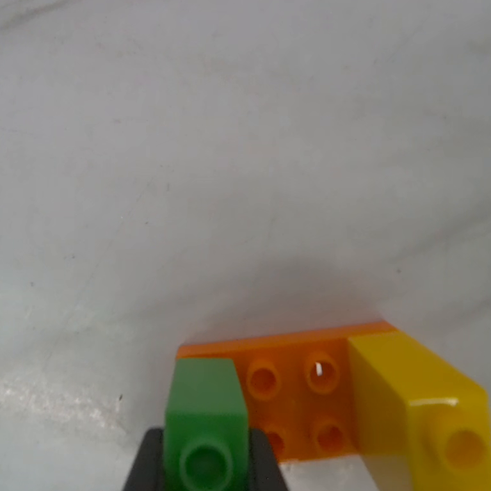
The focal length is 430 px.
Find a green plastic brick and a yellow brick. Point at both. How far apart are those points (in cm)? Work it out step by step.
Green plastic brick: at (207, 411), depth ≈ 7.8 cm
Yellow brick: at (420, 408), depth ≈ 8.2 cm
Gap across the image ≈ 4.1 cm
Depth gap = 8.2 − 7.8 = 0.4 cm
Total distance = √(gap across the image² + depth gap²) = √(4.1² + 0.4²) = 4.1 cm
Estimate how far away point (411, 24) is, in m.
0.13
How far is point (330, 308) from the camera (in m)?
0.13
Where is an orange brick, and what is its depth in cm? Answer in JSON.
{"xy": [292, 368], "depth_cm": 11.7}
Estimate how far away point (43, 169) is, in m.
0.13
